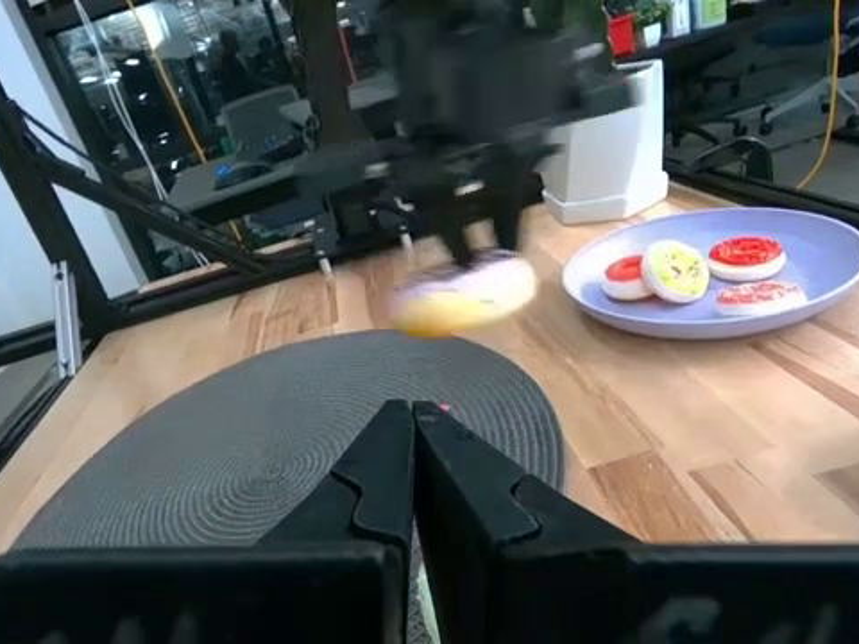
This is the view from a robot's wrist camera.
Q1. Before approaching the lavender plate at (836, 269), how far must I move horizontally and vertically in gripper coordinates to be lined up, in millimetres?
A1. It's 306 millimetres to the right and 45 millimetres down in the gripper's frame.

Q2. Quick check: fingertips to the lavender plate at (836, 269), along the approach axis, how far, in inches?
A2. Close to 11.0 inches.

